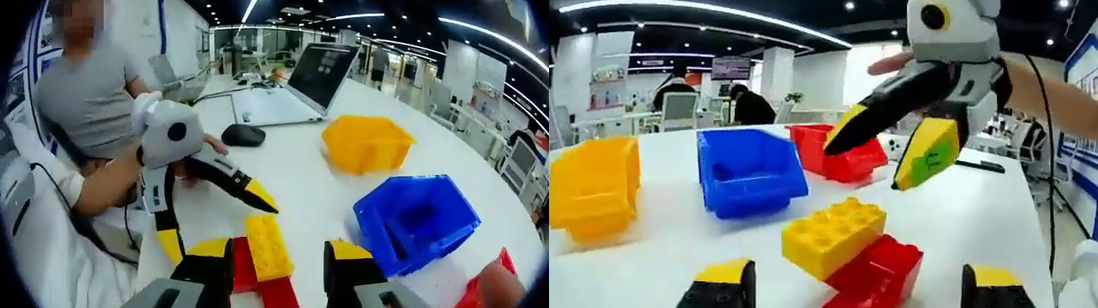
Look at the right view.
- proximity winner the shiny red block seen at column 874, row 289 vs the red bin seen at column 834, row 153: the shiny red block
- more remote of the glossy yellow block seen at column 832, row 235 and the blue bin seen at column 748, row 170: the blue bin
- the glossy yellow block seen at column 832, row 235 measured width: 3 centimetres
